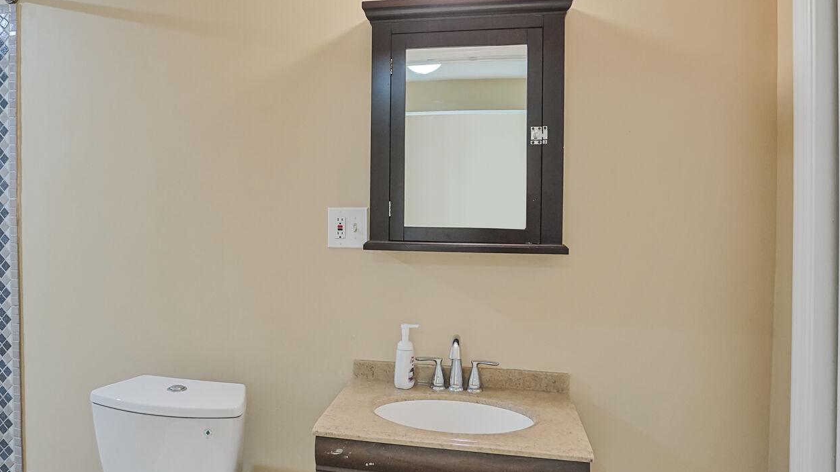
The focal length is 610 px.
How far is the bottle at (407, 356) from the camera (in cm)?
181.0
